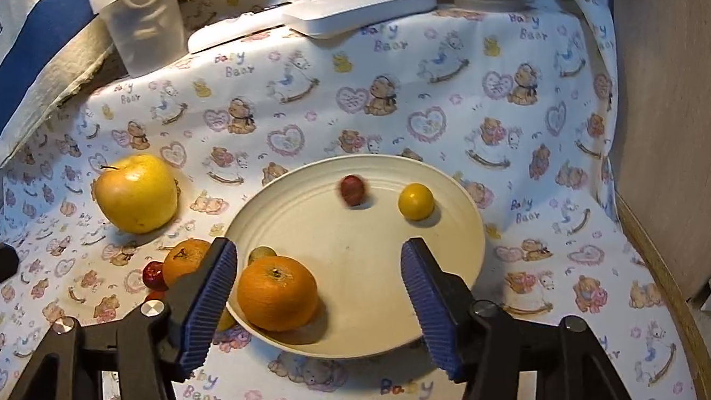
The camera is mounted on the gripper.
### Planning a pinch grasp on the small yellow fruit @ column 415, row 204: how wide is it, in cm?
About 2.9 cm.

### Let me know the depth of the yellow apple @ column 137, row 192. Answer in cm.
About 28.1 cm.

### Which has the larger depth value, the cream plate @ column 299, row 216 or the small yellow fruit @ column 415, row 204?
The cream plate.

